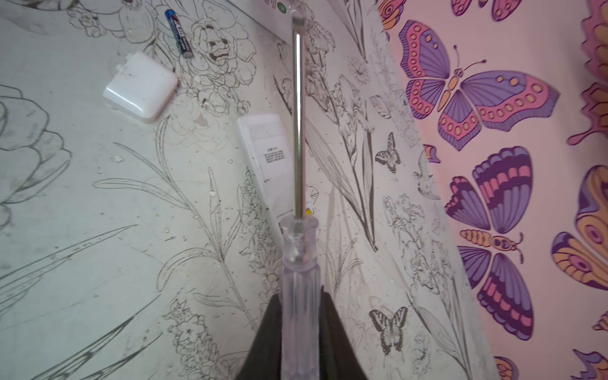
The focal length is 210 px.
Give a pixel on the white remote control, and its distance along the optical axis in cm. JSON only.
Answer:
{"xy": [266, 154], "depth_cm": 23.0}

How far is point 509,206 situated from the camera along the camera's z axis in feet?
1.43

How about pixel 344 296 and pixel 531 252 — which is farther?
pixel 531 252

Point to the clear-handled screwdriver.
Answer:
(299, 263)

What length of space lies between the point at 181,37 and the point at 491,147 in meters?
0.56

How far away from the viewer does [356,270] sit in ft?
0.95

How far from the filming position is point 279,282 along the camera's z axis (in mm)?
224

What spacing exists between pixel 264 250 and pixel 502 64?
0.54 m

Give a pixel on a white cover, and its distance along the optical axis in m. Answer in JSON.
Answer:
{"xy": [139, 87], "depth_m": 0.177}

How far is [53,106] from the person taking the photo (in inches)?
6.07

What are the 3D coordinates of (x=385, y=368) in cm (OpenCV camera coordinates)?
(11.5, 22.6, 28.1)

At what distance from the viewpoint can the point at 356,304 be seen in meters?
0.28

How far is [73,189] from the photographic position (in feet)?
0.49

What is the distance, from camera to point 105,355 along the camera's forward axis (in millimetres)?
142

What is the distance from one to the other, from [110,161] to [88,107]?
4.2 cm

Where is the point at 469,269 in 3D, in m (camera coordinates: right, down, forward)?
(0.404, 0.186, 0.507)

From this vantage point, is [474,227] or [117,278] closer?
[117,278]

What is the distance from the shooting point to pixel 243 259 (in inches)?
8.17

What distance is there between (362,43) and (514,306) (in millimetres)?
611
